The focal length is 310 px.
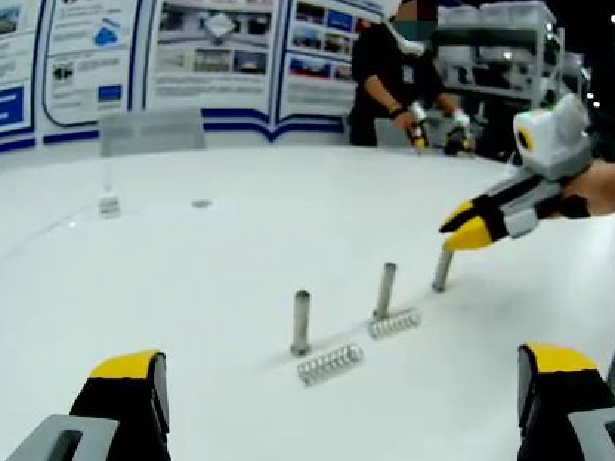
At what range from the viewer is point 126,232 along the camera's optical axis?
0.41 metres

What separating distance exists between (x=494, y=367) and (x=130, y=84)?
228.1cm

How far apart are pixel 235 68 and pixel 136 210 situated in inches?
74.84

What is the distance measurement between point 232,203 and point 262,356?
37.0cm

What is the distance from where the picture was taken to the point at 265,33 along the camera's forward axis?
6.500 feet

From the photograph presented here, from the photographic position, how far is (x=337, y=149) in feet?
3.99

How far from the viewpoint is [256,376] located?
21.9 cm

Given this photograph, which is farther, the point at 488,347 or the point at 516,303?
the point at 516,303

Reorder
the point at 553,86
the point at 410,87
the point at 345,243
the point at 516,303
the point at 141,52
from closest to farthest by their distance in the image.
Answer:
the point at 516,303 < the point at 345,243 < the point at 410,87 < the point at 141,52 < the point at 553,86

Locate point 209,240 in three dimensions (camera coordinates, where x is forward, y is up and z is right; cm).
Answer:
(42.1, -1.5, -13.7)

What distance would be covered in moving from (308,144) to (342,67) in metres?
0.73

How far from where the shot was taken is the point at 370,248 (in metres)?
0.43

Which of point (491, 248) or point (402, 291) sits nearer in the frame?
point (402, 291)

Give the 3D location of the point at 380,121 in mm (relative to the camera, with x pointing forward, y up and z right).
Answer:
(1458, 538, 358)

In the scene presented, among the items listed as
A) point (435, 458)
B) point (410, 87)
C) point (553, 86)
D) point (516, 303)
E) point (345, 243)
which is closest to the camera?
point (435, 458)

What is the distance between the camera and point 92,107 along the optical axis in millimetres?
1618

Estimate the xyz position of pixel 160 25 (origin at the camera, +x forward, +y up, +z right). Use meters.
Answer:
(1.610, 1.335, -1.034)

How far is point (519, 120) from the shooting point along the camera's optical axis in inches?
9.73

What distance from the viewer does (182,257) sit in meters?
0.37

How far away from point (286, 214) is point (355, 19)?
2.52m

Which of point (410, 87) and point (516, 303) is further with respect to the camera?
point (410, 87)

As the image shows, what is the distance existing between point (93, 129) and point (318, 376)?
2.21 m

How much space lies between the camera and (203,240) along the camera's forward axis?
1.378ft
